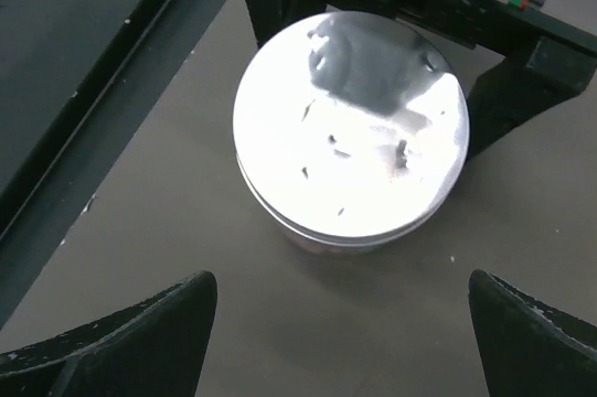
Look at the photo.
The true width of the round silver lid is 8.5 cm.
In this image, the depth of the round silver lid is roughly 15.4 cm.
